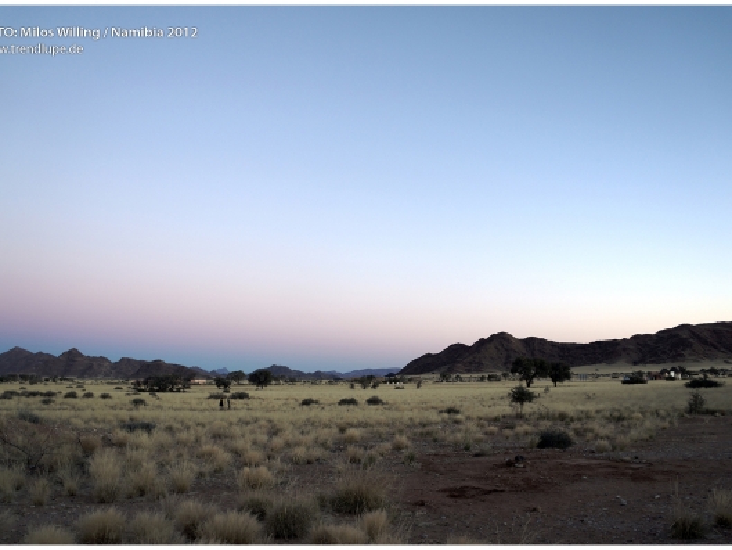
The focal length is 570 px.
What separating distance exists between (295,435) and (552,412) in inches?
728

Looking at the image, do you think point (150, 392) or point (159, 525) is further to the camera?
point (150, 392)

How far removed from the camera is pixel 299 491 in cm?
1259

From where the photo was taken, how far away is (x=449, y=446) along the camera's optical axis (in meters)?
21.7

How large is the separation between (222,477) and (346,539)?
25.2 feet

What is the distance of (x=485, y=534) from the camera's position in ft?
32.0

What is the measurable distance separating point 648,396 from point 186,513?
154 feet

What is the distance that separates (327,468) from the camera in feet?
54.9

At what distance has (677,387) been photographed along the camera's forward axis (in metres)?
63.4

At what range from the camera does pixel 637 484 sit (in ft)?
45.4

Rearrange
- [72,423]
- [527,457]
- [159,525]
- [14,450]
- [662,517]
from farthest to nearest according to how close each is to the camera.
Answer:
[72,423]
[527,457]
[14,450]
[662,517]
[159,525]

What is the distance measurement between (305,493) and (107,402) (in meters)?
35.7

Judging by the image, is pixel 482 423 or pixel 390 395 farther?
pixel 390 395

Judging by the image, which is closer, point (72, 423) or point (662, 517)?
point (662, 517)

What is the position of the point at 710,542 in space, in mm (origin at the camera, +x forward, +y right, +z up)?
(9177, 5596, -4340)

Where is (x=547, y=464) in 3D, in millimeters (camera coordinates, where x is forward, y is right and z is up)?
(16874, 5401, -5653)

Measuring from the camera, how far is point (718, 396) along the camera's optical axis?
43482mm

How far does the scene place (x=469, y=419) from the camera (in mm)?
32104

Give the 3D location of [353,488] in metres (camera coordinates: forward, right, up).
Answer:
(11.11, -0.24, -4.17)

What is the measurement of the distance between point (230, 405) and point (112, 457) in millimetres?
28470

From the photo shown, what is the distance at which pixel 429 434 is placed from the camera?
24974mm

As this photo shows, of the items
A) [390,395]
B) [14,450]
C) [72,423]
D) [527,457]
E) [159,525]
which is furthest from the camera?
[390,395]

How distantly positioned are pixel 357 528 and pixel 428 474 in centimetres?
697
